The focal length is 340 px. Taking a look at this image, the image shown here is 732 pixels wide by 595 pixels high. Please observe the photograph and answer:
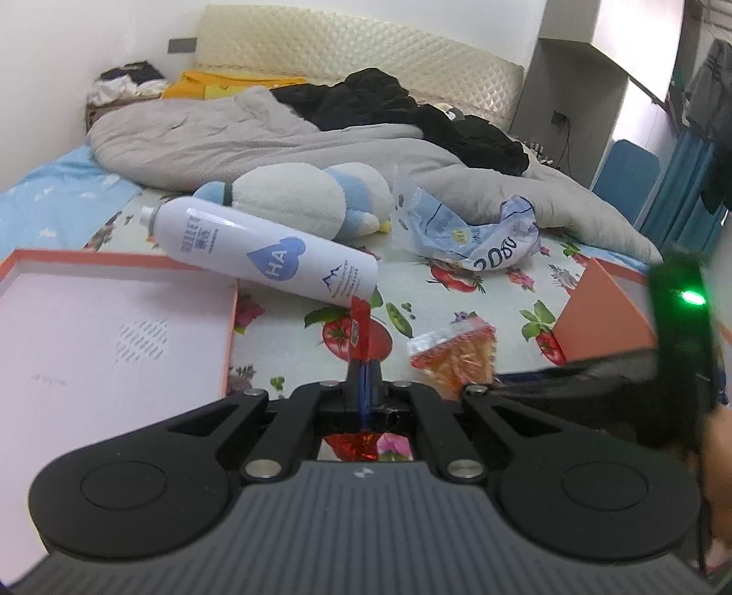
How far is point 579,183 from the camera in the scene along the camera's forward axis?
168.5 cm

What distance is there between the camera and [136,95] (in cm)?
113.1

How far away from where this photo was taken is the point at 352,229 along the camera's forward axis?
1.343 ft

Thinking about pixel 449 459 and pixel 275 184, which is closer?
pixel 449 459

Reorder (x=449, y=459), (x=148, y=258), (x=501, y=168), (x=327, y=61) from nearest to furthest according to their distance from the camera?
(x=449, y=459)
(x=148, y=258)
(x=501, y=168)
(x=327, y=61)

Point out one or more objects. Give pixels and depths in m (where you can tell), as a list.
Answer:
- crumpled blue bag (476,234): 0.500 m
- red packet (359,327)
- white can (269,256): 0.286 m
- plush toy (302,196): 0.335 m

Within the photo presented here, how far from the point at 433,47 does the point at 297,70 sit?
0.72 m

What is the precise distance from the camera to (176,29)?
4.101 feet

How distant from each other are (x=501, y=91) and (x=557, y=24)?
58.5cm

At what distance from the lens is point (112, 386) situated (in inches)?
8.23

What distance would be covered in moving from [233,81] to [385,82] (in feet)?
2.71

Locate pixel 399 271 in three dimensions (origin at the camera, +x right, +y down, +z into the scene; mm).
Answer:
(42, -21, 434)

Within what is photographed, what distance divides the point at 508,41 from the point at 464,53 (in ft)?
1.14

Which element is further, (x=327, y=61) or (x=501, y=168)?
(x=327, y=61)

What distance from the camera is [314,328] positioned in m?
0.32

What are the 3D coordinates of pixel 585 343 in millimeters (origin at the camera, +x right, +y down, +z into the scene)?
(251, 64, 332)

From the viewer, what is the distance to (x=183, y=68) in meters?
1.40

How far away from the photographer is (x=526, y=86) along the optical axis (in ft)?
5.35
